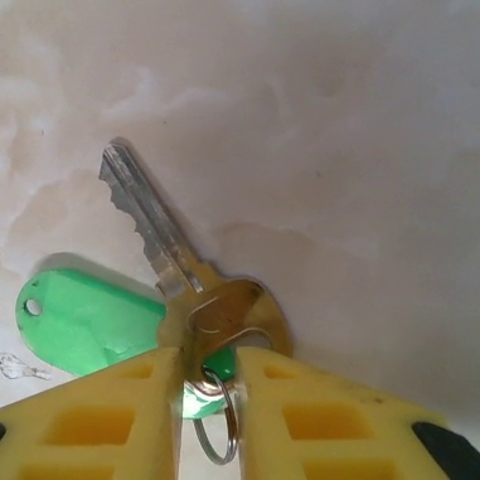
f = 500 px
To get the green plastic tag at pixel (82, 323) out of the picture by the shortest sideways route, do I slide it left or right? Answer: left
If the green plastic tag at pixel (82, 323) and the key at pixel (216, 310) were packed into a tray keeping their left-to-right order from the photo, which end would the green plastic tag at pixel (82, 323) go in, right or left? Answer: left
